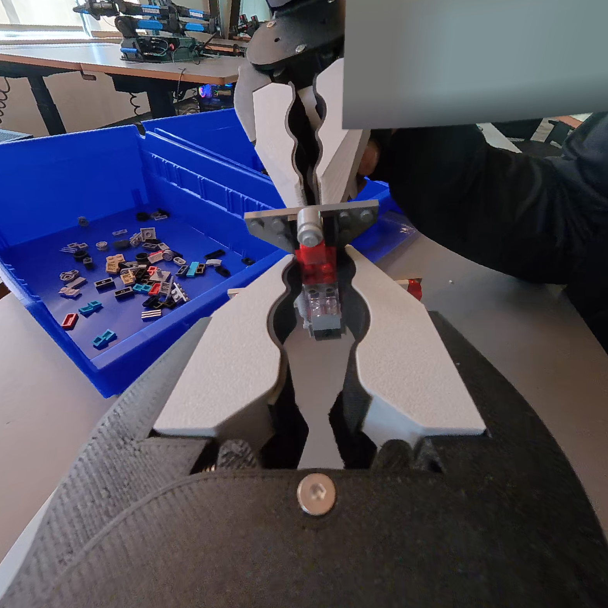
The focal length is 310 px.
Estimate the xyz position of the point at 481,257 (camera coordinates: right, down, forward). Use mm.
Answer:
(192, -51, 327)

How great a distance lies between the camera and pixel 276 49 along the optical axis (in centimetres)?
17.5

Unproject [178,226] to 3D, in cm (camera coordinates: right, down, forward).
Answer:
(-16.6, -10.6, 41.7)

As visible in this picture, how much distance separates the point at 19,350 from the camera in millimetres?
267

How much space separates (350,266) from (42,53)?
2567mm

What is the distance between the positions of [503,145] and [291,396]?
999 mm

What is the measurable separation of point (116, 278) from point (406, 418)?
0.351 metres

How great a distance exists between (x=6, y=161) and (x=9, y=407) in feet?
0.854

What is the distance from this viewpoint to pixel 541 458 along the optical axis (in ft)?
0.194

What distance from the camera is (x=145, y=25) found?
1653mm

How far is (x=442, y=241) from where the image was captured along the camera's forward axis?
1.060 ft

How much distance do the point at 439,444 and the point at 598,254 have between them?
353mm

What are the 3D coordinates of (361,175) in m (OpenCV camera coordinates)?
(0.037, -0.084, 0.194)

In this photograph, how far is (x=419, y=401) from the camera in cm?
7.0

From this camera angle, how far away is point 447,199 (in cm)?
28.4

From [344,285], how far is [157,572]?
3.90 inches

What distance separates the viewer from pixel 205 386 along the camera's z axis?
0.075m

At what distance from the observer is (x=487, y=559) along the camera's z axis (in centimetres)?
4.5
